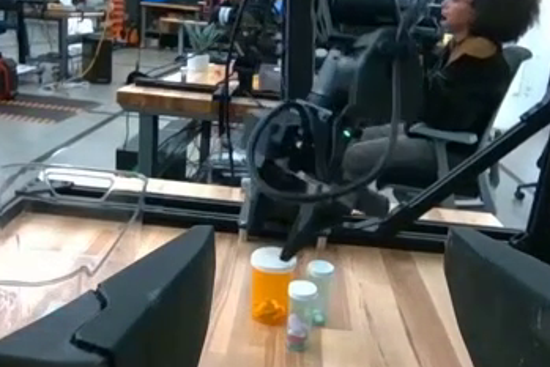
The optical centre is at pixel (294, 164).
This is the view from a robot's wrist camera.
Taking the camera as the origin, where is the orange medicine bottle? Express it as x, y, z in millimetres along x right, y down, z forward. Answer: (-23, 105, 502)
